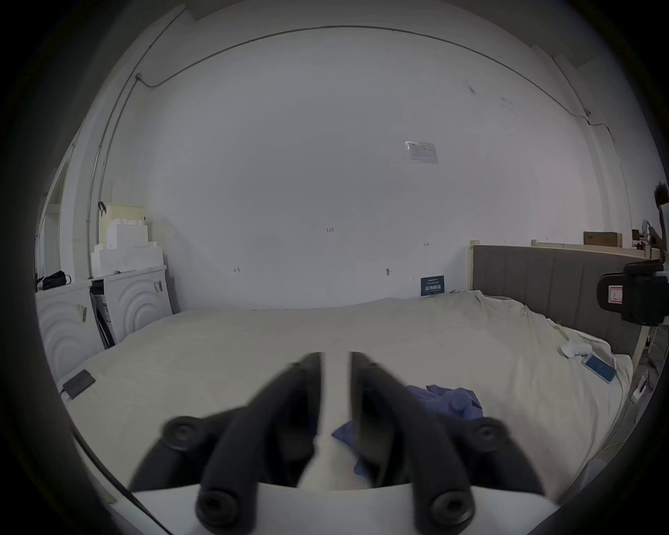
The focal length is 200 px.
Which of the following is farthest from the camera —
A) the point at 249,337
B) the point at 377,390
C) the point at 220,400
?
the point at 249,337

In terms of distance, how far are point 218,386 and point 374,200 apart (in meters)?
1.19

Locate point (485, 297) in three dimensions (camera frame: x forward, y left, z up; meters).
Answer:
(0.844, -0.798, -0.159)

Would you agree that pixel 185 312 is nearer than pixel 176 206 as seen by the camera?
Yes

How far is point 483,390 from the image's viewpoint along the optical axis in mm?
325

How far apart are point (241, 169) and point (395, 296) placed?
1.32 metres

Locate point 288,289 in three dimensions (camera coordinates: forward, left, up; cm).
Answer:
(121.5, 29.3, -13.3)

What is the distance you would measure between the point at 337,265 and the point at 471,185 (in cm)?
113.4

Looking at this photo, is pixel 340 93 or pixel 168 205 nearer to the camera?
pixel 340 93

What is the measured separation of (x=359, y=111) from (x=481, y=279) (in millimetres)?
1355

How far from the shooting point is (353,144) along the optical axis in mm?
1108

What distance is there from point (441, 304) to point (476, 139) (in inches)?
52.34

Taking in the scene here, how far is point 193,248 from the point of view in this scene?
1.20 m

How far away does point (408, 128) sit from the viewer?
3.563ft

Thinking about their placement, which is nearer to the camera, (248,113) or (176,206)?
(248,113)

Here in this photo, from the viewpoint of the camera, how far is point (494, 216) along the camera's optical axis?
3.750ft

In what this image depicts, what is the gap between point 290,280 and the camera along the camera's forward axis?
3.970 feet

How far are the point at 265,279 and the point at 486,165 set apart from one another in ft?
6.04

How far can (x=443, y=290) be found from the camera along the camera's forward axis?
1205mm

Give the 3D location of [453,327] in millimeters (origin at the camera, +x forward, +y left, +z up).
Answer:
(665, -466, -234)

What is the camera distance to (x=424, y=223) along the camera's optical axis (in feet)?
3.82

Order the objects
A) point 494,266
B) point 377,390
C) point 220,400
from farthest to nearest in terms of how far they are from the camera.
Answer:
point 494,266 > point 220,400 > point 377,390

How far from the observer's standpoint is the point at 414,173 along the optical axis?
1.13 meters
